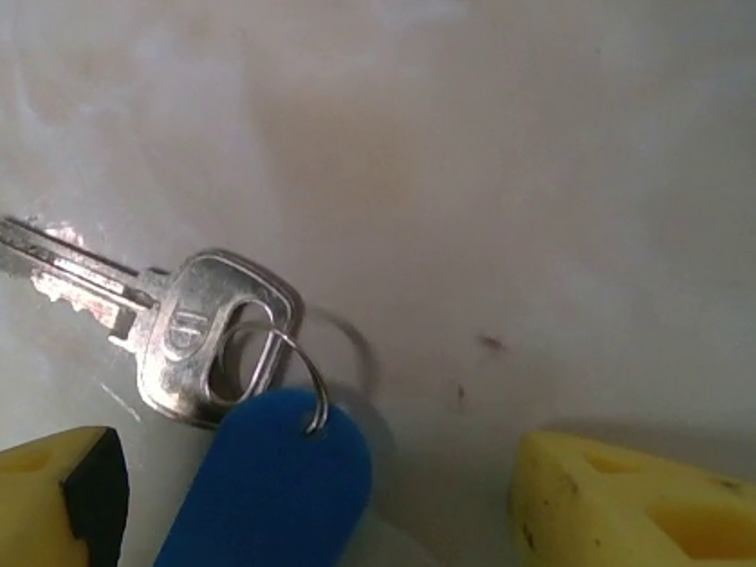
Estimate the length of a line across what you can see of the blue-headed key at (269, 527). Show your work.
Real span ≈ 2.1 cm
Edges: (189, 489), (337, 560)
Span in the image = √((337 − 189)² + (560 − 489)²) = 164 px
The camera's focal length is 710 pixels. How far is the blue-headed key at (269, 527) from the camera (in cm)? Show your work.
Depth = focal length × real span ÷ span in the image = 710 × 2.1 ÷ 164 = 9.1 cm
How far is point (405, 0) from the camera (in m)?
0.10
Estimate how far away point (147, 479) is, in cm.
10.2
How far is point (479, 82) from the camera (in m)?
0.10
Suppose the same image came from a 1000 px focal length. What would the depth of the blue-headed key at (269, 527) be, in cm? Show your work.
Depth = focal length × real span ÷ span in the image = 1000 × 2.1 ÷ 164 = 12.8 cm
